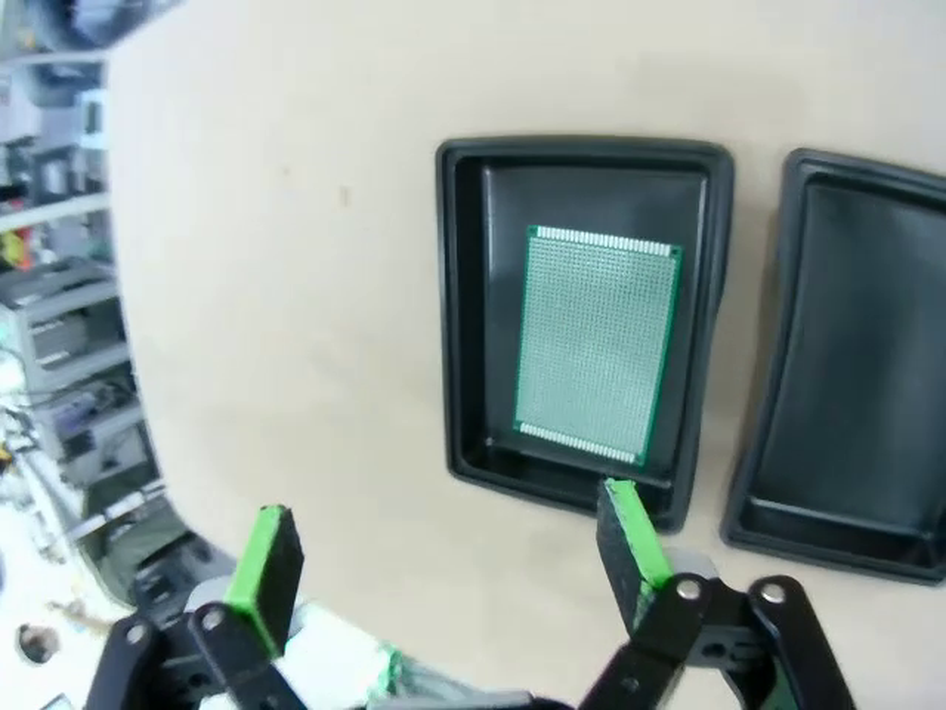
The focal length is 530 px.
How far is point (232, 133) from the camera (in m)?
0.354
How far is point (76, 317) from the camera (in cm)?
183.7
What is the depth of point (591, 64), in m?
0.226
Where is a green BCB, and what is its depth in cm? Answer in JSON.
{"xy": [600, 342], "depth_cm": 27.2}
